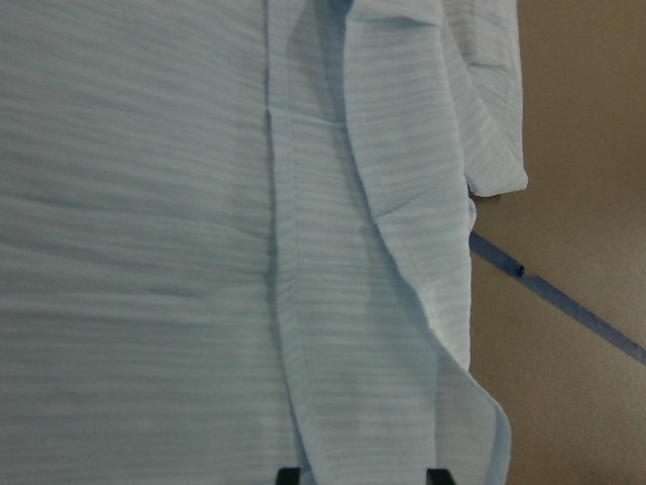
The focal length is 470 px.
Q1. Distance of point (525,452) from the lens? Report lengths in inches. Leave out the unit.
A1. 9.8

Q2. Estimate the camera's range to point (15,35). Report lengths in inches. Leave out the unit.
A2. 5.2

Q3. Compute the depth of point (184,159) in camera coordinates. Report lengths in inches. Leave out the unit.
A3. 6.1

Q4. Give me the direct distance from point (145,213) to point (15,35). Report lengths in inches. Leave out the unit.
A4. 2.4

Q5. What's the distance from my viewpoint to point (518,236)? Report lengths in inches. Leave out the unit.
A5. 10.2

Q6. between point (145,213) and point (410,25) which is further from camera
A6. point (410,25)

